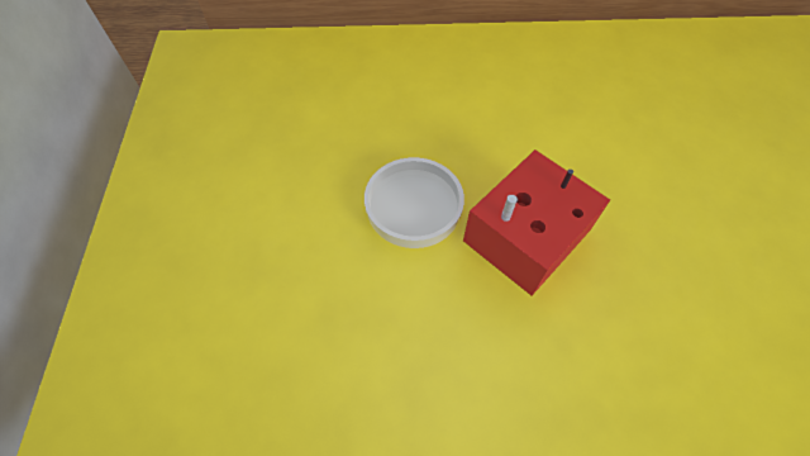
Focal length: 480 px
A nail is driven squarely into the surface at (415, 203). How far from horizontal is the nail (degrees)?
90
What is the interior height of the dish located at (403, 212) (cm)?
1.3
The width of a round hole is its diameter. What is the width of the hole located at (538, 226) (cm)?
1.3
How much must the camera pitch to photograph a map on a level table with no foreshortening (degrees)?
30
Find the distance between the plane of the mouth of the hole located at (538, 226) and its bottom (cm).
1.3
